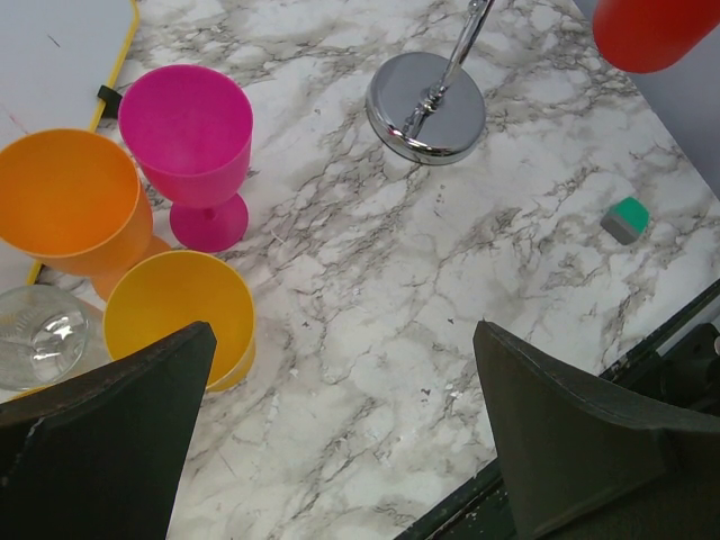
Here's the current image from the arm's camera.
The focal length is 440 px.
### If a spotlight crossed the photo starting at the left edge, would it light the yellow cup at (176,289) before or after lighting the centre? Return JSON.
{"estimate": "before"}

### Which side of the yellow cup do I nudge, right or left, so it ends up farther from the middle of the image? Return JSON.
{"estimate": "right"}

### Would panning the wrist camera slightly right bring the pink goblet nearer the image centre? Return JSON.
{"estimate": "no"}

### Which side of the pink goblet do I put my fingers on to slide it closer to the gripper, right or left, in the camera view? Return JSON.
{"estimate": "left"}

